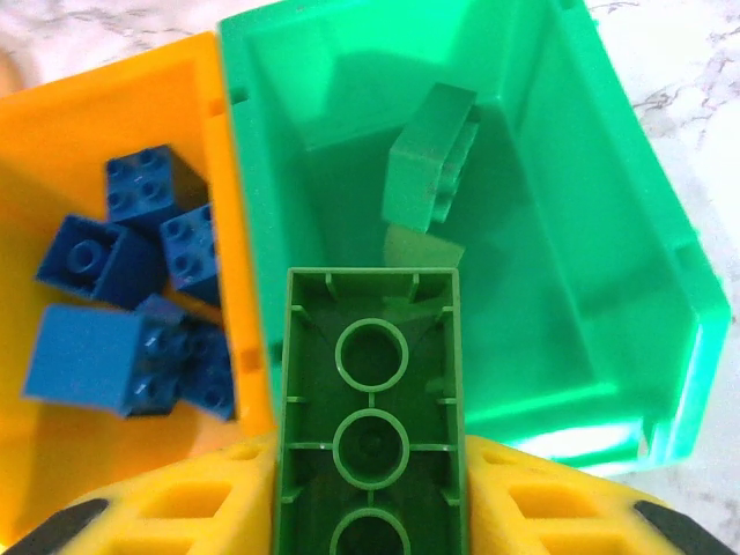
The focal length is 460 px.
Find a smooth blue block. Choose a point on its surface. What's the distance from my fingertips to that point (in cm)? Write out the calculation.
Where the fingertips would meet: at (372, 456), depth ≈ 9.3 cm
Smooth blue block: at (104, 359), depth ≈ 15.0 cm
Ahead = object depth - fingertip depth = 15.0 - 9.3 = 5.7 cm
Right of the fingertips ≈ -8.9 cm
Down from the fingertips ≈ -1.0 cm
Total distance = sqrt(ahead^2 + right^2 + down^2) = sqrt(5.7^2 + (-8.9)^2 + (-1.0)^2) = 10.6 cm
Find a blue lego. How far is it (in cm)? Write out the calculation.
Position in the image: (96, 260)
Edges: (92, 299), (121, 226)
Span in the image = sqrt((121 - 92)^2 + (299 - 226)^2) = 79 px
Physical span ≈ 3.2 cm
Distance = focal length * physical span / span in the image = 460 * 3.2 / 79 = 18.6 cm
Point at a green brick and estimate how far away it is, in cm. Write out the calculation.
Position in the image: (371, 474)
Edges: (282, 411), (461, 411)
Span in the image = 461 - 282 = 179 px
Physical span ≈ 3.0 cm
Distance = focal length * physical span / span in the image = 460 * 3.0 / 179 = 7.7 cm
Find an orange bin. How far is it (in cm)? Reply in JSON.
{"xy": [160, 97], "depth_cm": 17.4}
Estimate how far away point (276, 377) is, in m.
0.12
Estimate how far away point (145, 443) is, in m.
0.21
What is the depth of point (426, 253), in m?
0.17
